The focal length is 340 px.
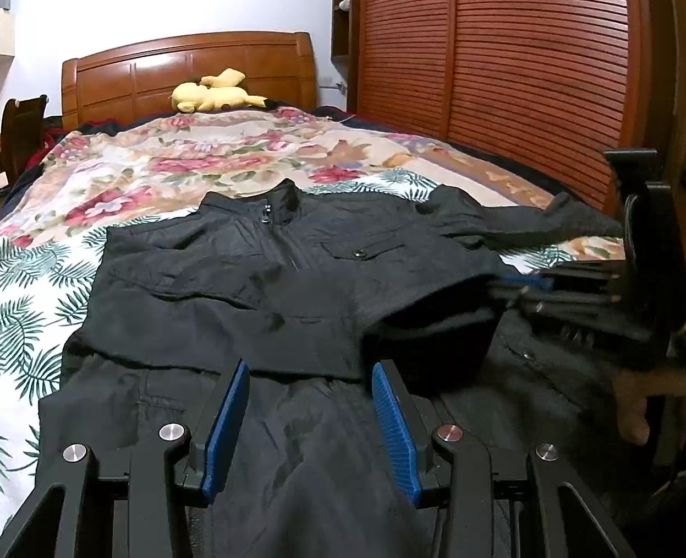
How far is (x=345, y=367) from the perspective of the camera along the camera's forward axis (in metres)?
0.234

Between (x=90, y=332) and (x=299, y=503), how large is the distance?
0.226m

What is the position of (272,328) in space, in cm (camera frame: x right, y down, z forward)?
(-5.7, 4.0, 27.5)

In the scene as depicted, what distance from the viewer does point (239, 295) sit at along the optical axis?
0.310 meters

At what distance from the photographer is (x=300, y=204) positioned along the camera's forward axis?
19.41 inches

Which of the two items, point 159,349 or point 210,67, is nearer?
point 159,349

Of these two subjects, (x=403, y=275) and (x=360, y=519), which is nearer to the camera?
(x=360, y=519)

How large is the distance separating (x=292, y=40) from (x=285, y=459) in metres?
1.875

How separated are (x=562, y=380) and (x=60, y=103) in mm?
2138

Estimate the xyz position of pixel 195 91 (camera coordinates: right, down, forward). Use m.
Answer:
(-0.660, -0.860, 1.309)

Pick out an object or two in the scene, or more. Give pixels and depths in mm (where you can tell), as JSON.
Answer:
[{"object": "black jacket", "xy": [291, 281], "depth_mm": 337}, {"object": "bed", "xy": [181, 171]}, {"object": "yellow plush toy", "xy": [217, 97], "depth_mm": 1340}, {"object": "headboard", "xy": [203, 66], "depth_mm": 1367}]

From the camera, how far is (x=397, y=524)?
0.430 ft

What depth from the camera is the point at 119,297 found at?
0.285 metres

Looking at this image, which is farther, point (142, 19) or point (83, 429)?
point (142, 19)

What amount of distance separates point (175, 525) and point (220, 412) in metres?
0.039

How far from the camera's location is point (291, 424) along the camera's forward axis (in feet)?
0.606

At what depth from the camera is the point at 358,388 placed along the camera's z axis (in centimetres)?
21.3

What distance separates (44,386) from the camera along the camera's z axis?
201 millimetres
